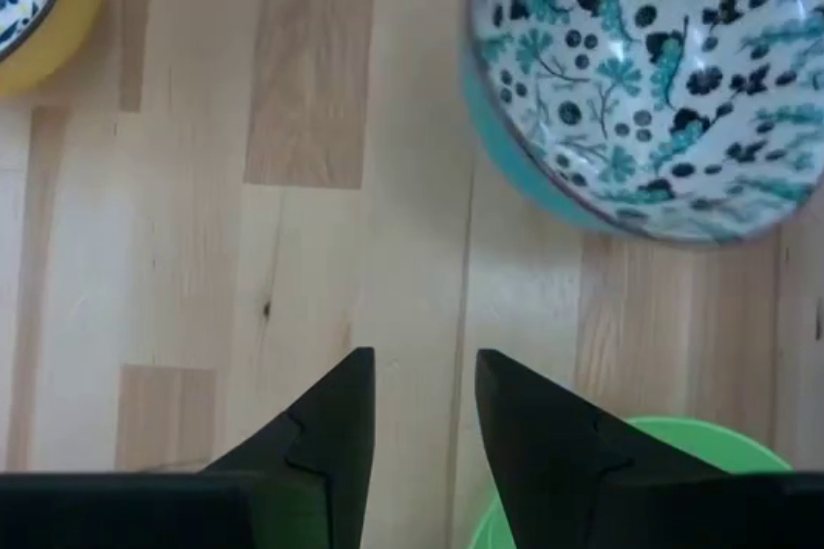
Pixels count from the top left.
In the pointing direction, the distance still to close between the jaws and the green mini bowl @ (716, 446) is 33 mm.
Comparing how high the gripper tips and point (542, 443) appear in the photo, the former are higher.
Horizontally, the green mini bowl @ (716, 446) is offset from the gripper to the right.
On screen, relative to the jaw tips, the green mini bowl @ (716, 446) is lower.
